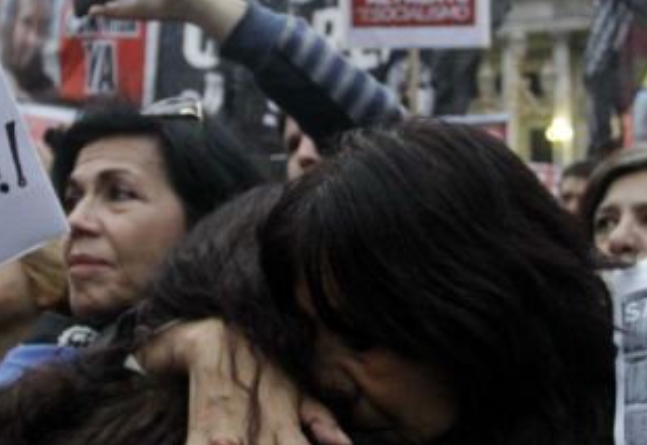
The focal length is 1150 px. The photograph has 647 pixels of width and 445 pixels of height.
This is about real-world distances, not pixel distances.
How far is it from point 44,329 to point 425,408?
1540 mm

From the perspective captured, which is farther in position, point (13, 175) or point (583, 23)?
point (583, 23)

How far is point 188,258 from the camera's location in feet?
5.88

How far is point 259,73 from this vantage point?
10.0 ft

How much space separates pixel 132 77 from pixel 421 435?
26.5 feet

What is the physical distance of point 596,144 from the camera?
1085 centimetres

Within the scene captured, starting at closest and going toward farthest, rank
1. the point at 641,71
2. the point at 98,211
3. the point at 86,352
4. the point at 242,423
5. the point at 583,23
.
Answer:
the point at 242,423 → the point at 86,352 → the point at 98,211 → the point at 641,71 → the point at 583,23

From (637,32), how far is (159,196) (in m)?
8.04

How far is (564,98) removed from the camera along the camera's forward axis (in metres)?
48.8

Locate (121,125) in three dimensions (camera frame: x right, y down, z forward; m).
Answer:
(-0.49, -0.24, 2.81)

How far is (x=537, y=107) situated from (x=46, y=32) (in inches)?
1717

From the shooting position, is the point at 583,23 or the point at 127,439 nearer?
the point at 127,439

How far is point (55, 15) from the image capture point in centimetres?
1002

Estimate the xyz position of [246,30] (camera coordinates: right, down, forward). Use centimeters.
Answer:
(-20, -51, 301)

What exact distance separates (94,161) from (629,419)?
172 cm

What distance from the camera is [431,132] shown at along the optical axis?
1.47 m

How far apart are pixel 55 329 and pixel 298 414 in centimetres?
147

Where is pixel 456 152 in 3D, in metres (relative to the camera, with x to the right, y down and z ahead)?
(0.17, -0.09, 1.44)

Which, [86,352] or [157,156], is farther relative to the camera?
[157,156]

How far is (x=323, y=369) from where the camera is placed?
1.49m

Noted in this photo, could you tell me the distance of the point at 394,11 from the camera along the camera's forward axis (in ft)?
24.1

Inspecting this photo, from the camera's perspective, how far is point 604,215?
11.1 feet

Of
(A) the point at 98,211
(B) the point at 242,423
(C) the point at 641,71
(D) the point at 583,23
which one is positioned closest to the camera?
(B) the point at 242,423
